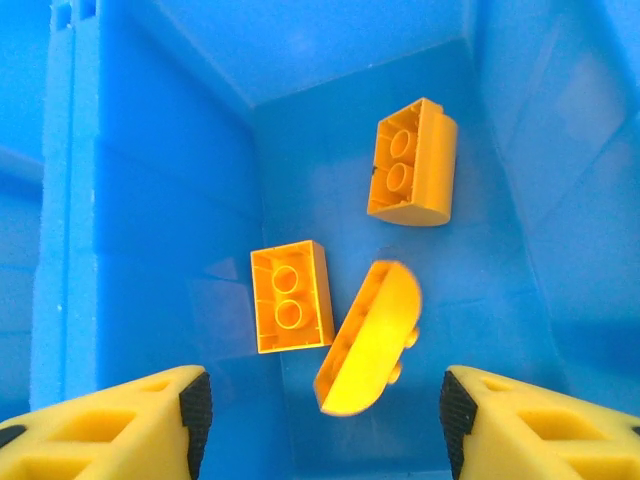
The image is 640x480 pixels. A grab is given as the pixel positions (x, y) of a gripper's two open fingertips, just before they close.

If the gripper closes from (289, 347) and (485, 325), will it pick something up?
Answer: No

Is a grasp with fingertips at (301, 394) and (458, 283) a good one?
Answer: No

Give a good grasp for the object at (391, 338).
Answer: [[344, 422], [403, 248]]

